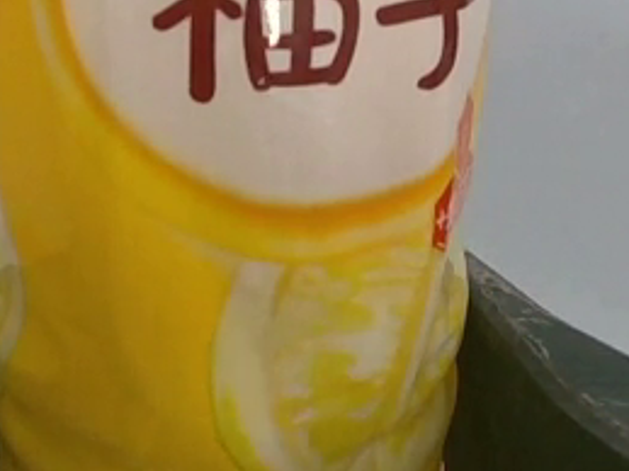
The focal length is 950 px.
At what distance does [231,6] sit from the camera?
0.081 meters

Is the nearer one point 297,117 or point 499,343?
point 297,117

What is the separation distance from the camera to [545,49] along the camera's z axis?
0.446 m

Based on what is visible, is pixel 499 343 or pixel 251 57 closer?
pixel 251 57

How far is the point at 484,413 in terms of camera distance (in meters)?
0.113

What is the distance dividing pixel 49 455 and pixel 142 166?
0.036 metres

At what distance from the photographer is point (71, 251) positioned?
89mm

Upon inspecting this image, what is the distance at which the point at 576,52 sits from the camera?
1.459 feet

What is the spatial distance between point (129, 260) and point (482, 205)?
0.353m

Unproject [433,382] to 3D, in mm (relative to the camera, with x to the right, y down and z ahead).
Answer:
(13, 16, 110)

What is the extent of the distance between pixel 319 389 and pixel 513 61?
1.222 ft

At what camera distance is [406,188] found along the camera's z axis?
9.6 centimetres

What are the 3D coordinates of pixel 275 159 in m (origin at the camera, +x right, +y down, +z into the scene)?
(-0.004, -0.007, 0.087)

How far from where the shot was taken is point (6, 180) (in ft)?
0.292

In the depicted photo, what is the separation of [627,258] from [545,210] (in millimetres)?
39

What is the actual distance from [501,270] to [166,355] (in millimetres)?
342

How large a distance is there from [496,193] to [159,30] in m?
0.362

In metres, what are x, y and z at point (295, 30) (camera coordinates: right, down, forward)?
(-0.002, -0.018, 0.083)

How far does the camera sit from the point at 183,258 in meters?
0.088

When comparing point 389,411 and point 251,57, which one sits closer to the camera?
point 251,57

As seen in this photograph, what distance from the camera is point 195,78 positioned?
0.082 meters
